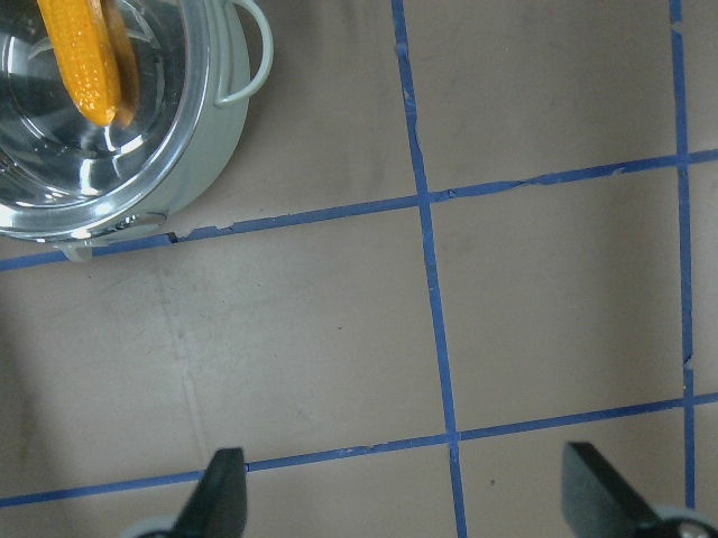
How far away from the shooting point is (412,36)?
0.439m

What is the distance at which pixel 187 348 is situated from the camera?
48.8cm

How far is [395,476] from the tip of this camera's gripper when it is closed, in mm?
385

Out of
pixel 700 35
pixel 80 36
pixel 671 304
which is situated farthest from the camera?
pixel 671 304

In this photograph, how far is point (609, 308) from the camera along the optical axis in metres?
0.487

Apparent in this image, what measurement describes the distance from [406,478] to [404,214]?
10.24 inches

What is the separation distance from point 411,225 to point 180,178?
0.672 feet

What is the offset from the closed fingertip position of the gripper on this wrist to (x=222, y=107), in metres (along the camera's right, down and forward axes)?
(-0.101, -0.162, 0.176)

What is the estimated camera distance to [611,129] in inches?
17.95

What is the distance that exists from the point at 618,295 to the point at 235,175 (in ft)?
1.204

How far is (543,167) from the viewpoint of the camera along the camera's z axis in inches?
18.17

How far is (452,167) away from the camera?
0.460m

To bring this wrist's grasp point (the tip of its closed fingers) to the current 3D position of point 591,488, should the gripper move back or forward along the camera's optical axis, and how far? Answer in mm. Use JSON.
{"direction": "back", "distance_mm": 34}

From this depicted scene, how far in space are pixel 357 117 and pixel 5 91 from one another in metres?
0.275

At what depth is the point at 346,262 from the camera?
475mm

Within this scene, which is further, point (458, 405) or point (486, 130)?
point (458, 405)

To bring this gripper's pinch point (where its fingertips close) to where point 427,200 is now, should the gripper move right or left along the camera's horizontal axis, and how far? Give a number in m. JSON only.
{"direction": "right", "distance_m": 0.048}

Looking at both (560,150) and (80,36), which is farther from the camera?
(560,150)

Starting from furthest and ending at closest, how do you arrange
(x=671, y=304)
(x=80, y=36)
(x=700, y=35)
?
(x=671, y=304) → (x=700, y=35) → (x=80, y=36)

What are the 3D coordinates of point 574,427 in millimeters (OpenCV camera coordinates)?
(208, 155, 508)

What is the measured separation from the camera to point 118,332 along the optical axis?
484 mm

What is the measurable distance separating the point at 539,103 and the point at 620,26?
9.2 centimetres

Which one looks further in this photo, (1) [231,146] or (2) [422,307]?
(2) [422,307]

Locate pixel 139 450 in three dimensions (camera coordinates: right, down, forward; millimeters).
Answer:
(-215, 176, 506)

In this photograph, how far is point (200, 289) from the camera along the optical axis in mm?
477

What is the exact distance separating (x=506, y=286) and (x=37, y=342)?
0.438m

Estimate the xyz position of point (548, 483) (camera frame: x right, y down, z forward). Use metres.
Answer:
(0.186, 0.214, 0.519)
